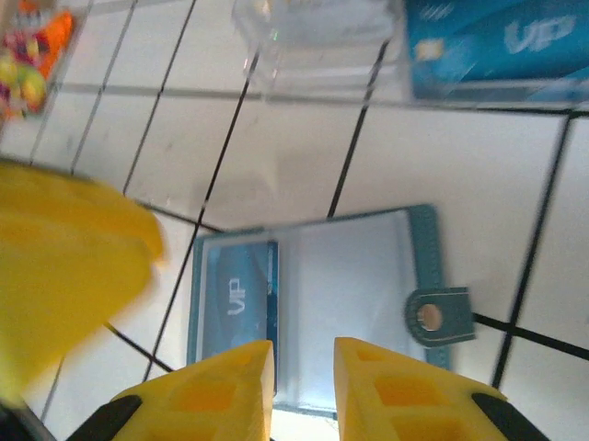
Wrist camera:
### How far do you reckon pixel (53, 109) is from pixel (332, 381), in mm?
I get 439 millimeters.

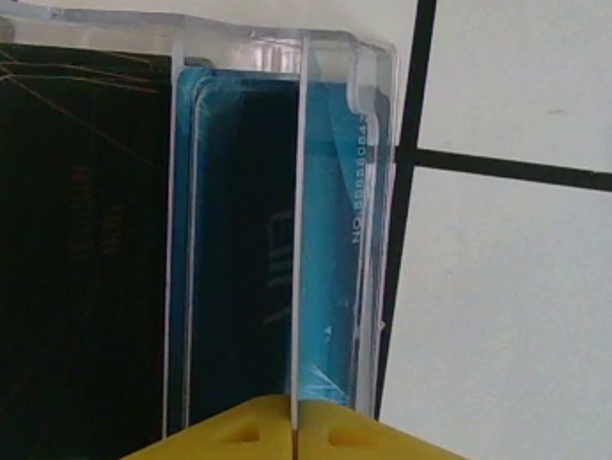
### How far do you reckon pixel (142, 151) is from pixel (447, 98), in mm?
I get 70 millimeters.

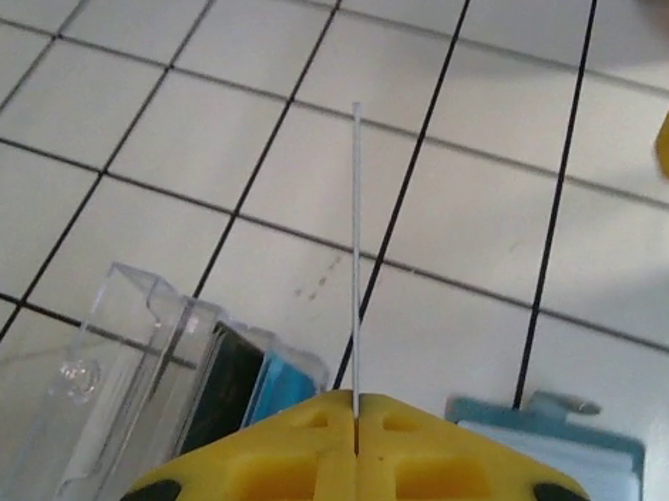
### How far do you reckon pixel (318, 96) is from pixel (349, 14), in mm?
I get 87 millimeters.

